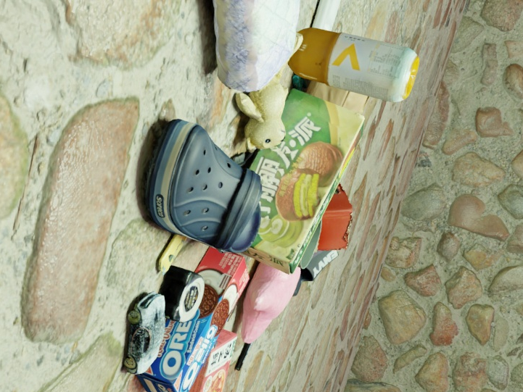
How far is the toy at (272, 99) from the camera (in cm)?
84.2
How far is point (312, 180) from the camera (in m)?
0.892
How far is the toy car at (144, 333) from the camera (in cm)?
76.7
